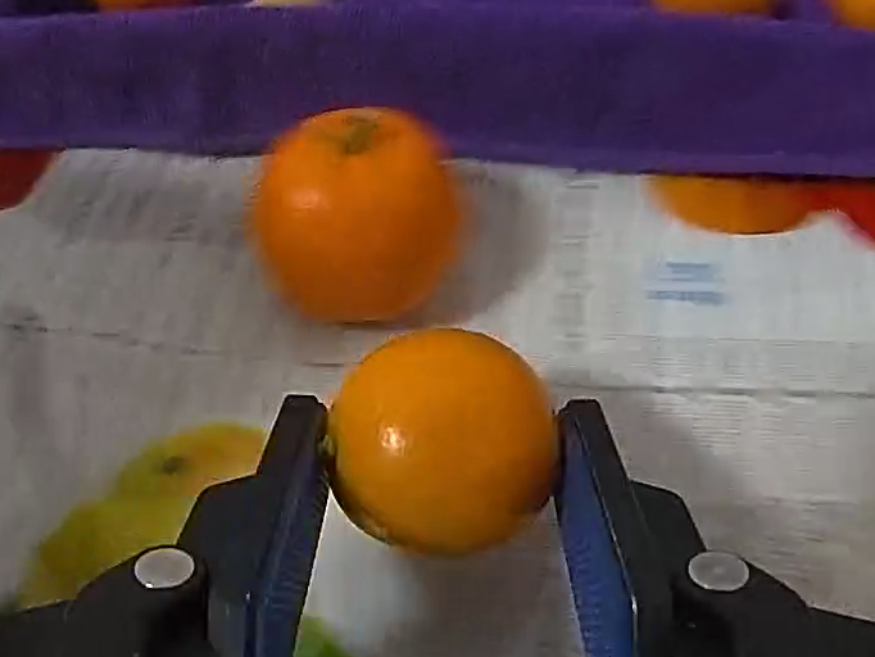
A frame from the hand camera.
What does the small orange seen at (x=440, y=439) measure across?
0.031m

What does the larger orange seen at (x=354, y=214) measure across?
0.042m

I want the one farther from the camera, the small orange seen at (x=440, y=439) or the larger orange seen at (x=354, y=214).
The larger orange.

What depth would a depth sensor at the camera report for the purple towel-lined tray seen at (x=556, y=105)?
The purple towel-lined tray seen at (x=556, y=105) sits about 0.176m away.

